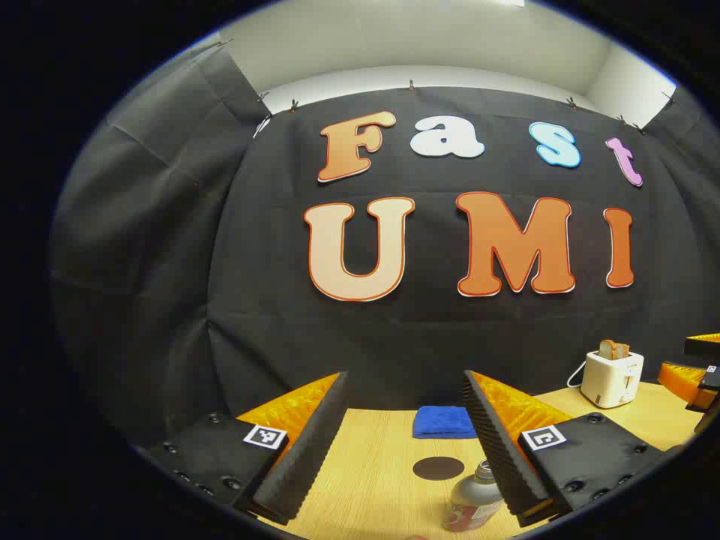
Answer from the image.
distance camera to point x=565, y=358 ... 0.41 metres
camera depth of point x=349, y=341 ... 0.52 metres
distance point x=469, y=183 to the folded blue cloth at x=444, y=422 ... 0.63 metres
